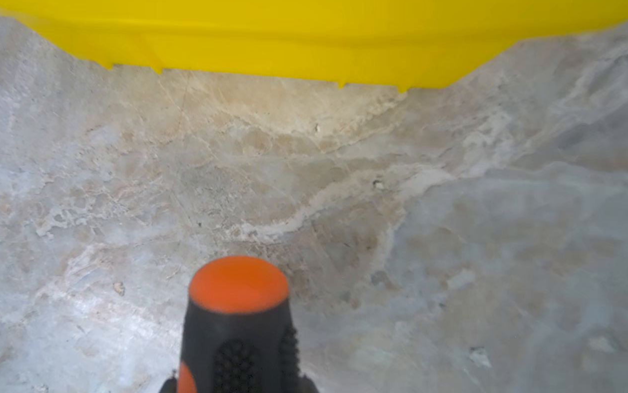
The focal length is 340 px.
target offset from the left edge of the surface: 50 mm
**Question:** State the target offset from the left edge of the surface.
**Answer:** 50 mm

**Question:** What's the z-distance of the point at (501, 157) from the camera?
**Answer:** It's 15.3 cm away.

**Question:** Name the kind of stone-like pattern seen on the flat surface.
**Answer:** Marbled

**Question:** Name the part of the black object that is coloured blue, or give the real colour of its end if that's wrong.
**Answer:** Orange

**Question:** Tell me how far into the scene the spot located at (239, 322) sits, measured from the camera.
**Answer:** It's 6.5 cm away.

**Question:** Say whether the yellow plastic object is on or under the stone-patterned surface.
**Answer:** On

